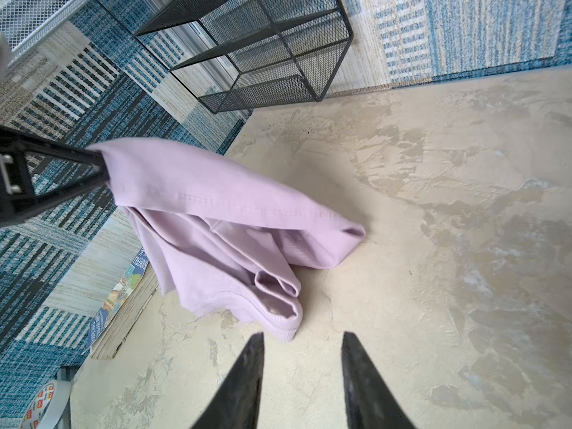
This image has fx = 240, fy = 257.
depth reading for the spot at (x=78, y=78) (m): 0.49
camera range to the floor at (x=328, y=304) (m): 0.27
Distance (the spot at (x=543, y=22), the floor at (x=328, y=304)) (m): 0.38
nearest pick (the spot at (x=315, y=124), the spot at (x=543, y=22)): spot at (x=543, y=22)
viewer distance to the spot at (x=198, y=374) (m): 0.33
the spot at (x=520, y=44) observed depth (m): 0.27
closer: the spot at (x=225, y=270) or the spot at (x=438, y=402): spot at (x=438, y=402)
